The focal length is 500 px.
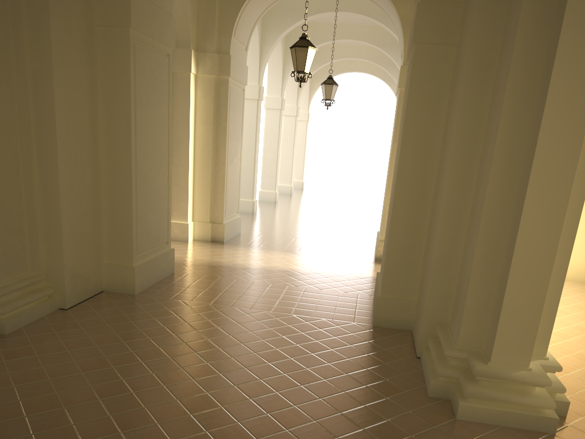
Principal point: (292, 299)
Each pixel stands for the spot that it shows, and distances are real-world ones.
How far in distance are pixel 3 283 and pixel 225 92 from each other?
22.3 ft

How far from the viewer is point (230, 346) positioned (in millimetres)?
5864

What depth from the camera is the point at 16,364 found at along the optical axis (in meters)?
4.99

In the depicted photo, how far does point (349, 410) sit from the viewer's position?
465 centimetres

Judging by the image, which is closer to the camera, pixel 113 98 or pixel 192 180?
pixel 113 98

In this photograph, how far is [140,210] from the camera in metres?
7.34

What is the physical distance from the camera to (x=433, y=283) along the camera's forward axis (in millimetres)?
5700

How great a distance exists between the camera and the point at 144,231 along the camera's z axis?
7.57 meters

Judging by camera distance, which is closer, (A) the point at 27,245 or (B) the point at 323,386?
(B) the point at 323,386

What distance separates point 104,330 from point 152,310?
91cm

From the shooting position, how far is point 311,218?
16741 mm

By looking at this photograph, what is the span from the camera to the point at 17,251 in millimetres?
6024

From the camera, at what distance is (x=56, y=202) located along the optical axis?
6.18 metres

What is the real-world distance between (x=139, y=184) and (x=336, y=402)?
4.44m

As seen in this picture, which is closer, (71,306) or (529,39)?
(529,39)

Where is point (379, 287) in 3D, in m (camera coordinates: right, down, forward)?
(1.27, -0.17, 7.29)

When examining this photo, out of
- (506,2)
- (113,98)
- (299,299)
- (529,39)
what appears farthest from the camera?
(299,299)

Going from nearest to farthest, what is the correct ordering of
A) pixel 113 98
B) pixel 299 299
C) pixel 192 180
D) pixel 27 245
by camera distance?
pixel 27 245 < pixel 113 98 < pixel 299 299 < pixel 192 180

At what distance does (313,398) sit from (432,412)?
3.69 ft

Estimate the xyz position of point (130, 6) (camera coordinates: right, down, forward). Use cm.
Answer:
(-204, -370, 631)

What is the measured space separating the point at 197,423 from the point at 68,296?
3.37 meters

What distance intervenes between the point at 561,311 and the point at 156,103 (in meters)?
7.31

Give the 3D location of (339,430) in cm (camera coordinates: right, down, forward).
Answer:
(41, 112, 430)
